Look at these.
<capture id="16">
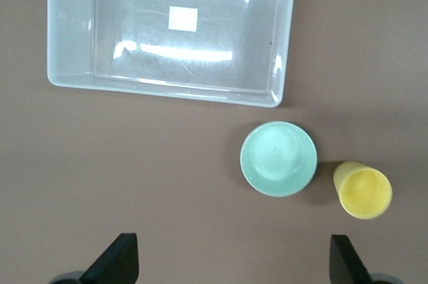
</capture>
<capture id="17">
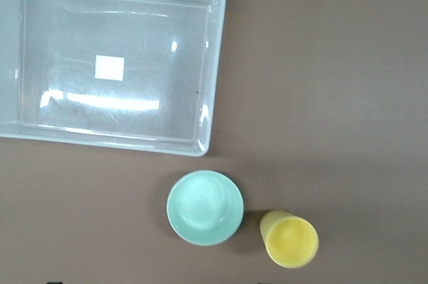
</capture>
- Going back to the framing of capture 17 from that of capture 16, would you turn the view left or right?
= right
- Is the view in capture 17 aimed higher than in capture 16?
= yes
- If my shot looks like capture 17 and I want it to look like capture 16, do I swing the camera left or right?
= left
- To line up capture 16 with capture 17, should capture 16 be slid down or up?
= down
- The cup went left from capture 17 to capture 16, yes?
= no
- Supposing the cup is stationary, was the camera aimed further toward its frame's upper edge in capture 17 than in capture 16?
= yes
